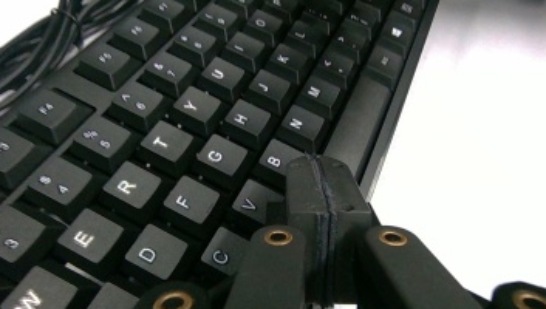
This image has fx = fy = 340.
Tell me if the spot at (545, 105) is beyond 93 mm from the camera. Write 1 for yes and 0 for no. 1
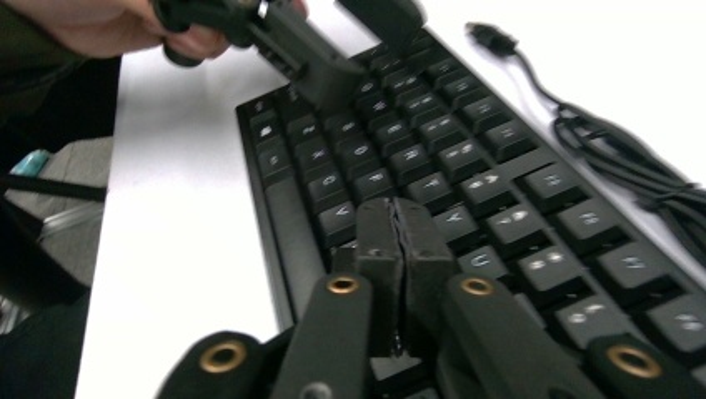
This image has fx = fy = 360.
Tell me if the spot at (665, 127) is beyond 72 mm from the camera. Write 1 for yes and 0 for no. 1
